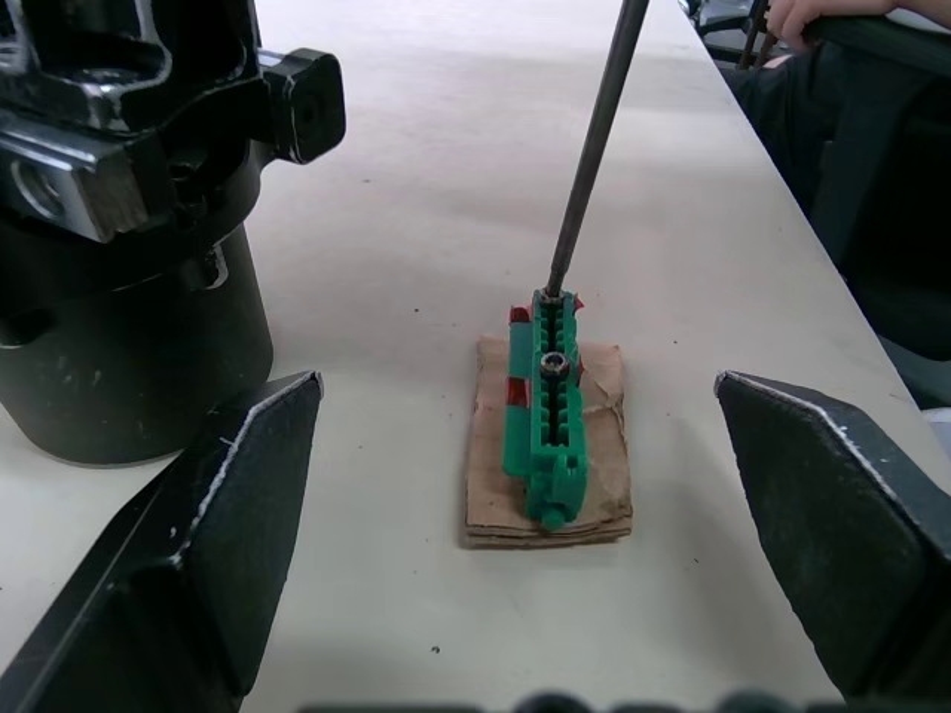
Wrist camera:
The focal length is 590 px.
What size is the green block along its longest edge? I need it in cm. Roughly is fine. 4 cm
